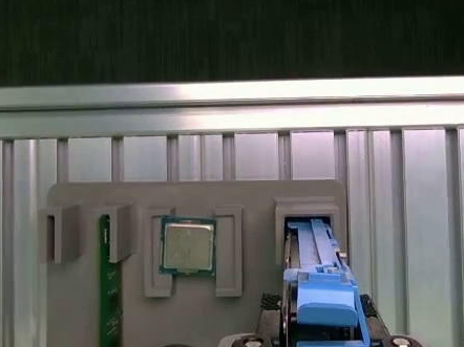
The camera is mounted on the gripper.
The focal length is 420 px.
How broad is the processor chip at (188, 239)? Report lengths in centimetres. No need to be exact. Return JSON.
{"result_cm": 3}
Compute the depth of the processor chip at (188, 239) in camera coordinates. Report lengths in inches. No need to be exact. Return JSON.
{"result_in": 11}
